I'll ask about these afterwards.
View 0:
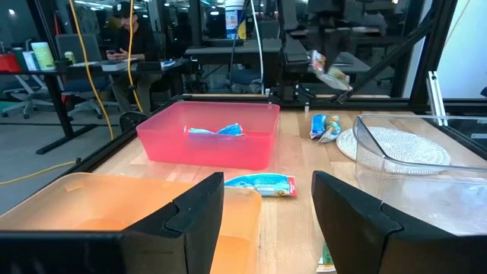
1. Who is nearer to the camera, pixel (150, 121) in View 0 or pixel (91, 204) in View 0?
Pixel (91, 204) in View 0.
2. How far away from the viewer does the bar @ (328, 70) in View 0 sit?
Roughly 480 mm.
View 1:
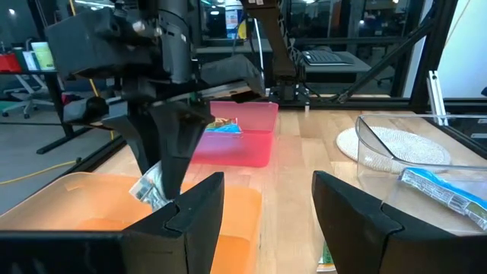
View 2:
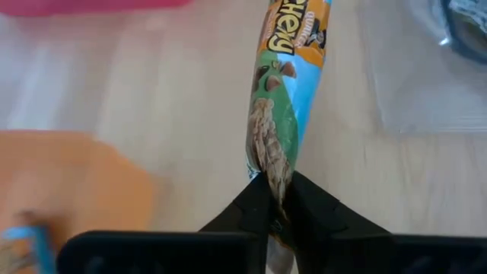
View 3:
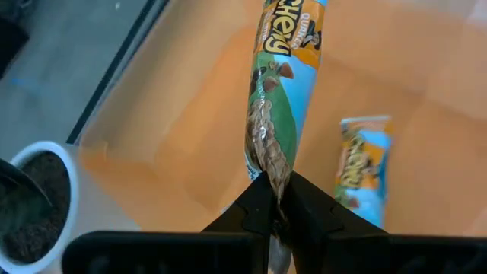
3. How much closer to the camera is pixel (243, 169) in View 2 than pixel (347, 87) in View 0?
323 mm.
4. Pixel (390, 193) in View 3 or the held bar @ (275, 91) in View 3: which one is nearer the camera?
The held bar @ (275, 91) in View 3.
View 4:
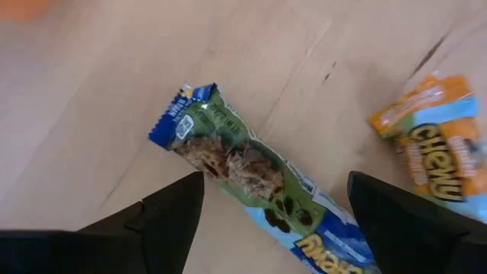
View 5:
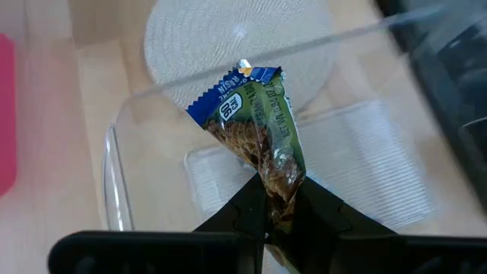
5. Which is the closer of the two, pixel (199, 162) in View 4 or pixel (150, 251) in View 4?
Pixel (150, 251) in View 4.
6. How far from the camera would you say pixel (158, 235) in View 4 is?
Roughly 71 mm.
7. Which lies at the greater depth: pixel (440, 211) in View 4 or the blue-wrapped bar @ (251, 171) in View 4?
The blue-wrapped bar @ (251, 171) in View 4.
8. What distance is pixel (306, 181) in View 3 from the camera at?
Roughly 90 mm.
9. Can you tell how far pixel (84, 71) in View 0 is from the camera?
Roughly 2025 mm.
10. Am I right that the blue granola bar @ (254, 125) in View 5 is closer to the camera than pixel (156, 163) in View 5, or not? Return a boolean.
True
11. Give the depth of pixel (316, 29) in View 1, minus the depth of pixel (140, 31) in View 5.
2983 mm.
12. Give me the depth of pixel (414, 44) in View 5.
Roughly 266 mm.
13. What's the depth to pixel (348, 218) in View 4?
Roughly 105 mm.
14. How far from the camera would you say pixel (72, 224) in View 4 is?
Roughly 126 mm.
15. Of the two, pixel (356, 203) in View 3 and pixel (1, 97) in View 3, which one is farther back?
Pixel (1, 97) in View 3.
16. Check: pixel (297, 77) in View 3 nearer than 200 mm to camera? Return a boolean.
True
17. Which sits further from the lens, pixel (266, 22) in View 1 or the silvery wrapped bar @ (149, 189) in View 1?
Pixel (266, 22) in View 1.
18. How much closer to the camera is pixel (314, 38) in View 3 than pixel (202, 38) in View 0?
1055 mm.
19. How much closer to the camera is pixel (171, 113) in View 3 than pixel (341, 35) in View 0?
218 mm.
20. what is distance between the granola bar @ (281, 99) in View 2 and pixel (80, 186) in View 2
Roughly 181 mm.
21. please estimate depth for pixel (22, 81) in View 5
Roughly 258 mm.
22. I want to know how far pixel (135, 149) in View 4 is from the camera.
Roughly 128 mm.
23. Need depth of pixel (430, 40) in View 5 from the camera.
Roughly 260 mm.
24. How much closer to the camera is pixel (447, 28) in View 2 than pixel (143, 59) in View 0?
2072 mm.
